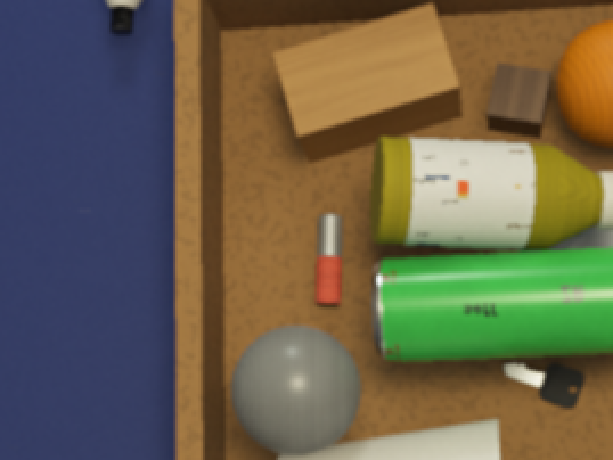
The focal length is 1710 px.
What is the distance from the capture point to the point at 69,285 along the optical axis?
974mm

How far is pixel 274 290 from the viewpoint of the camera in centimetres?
95.6

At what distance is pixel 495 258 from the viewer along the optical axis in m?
0.865

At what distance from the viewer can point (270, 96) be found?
38.72 inches

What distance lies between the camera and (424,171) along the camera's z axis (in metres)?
0.855

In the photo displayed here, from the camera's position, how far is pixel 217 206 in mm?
952

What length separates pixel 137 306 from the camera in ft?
3.170
